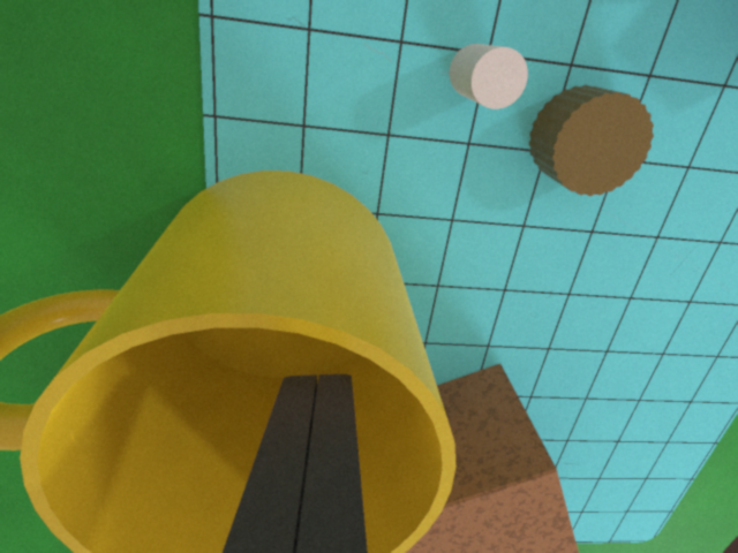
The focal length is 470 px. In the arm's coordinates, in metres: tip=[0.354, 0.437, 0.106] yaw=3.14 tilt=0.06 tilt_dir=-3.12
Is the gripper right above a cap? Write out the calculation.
Cap: at (489, 74)
Going straight down, the gripper lands at: (319, 239)
Gap right in the picture ≈ 0.050 m
Gap up in the picture ≈ 0.055 m
Picture right, in the arm's axes = (cos(yaw), sin(yaw)) = (cos(3.14), sin(3.14)) = (-1.000, 0.002)
Picture up, in the arm's axes = (-sin(yaw), cos(yaw)) = (-0.002, -1.000)
Move = gap right * picture right + gap up * picture up = 0.050 * (-1.000, 0.002) + 0.055 * (-0.002, -1.000) = (-0.050, -0.055) m
Goal = tip + move = (0.354, 0.437) + (-0.050, -0.055) = (0.304, 0.382) m
Distance to move = sqrt((-0.050)^2 + (-0.055)^2) = 0.074 m
Lined up (within 0.02 m)? 0.074 >= 0.02, so no
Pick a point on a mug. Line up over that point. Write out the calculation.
Mug: at (215, 391)
Going straight down, the gripper lands at: (319, 239)
Gap right in the picture ≈ -0.043 m
Gap up in the picture ≈ -0.051 m
Picture right, in the arm's axes = (cos(yaw), sin(yaw)) = (cos(3.14), sin(3.14)) = (-1.000, 0.002)
Picture up, in the arm's axes = (-sin(yaw), cos(yaw)) = (-0.002, -1.000)
Move = gap right * picture right + gap up * picture up = -0.043 * (-1.000, 0.002) + (-0.051) * (-0.002, -1.000) = (0.043, 0.051) m
Goal = tip + move = (0.354, 0.437) + (0.043, 0.051) = (0.397, 0.488) m
Distance to move = sqrt(0.043^2 + 0.051^2) = 0.067 m
Lined up already (within 0.02 m)? 0.067 >= 0.02, so no
